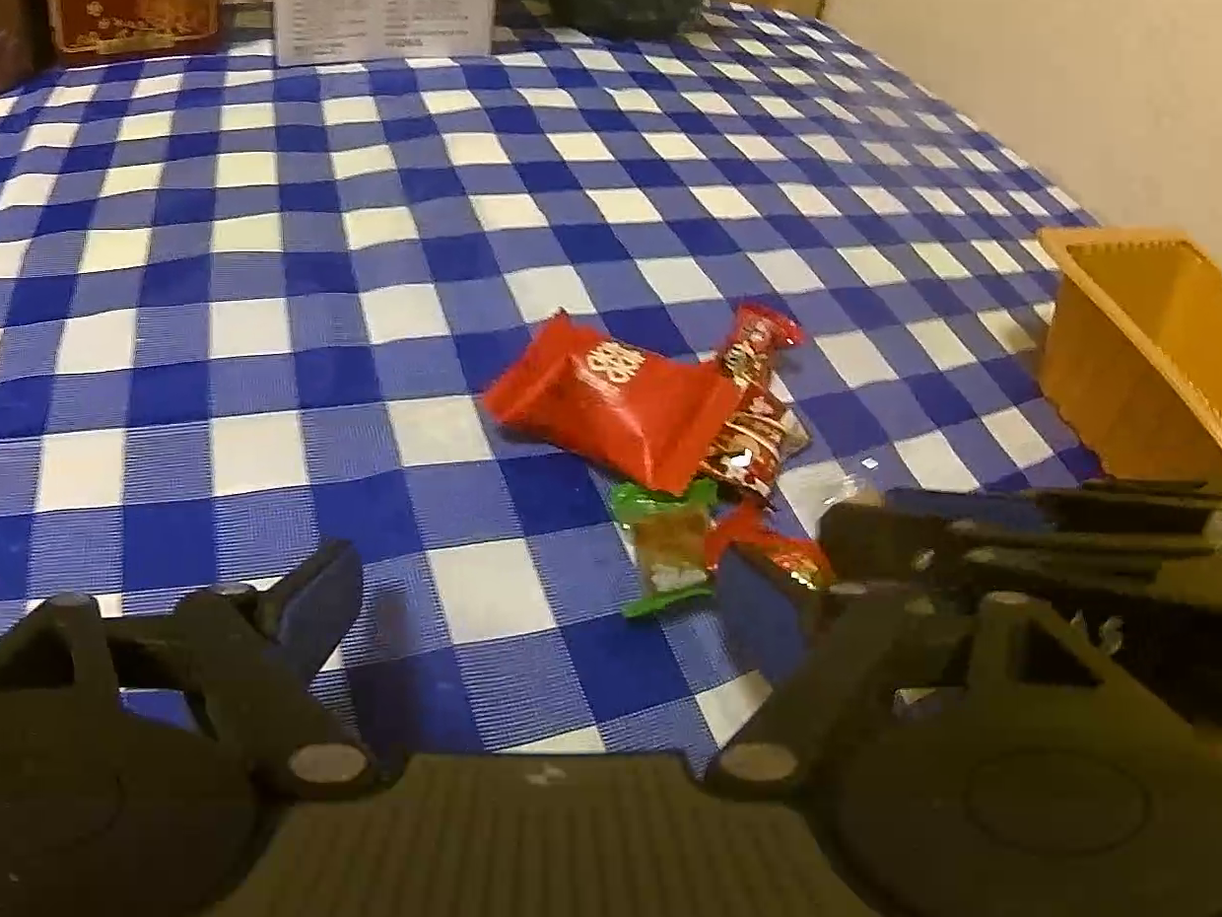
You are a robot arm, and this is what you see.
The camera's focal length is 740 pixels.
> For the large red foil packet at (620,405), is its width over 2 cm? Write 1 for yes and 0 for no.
1
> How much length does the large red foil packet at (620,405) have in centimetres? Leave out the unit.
6.2
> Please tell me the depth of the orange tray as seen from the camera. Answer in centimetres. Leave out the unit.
19.6
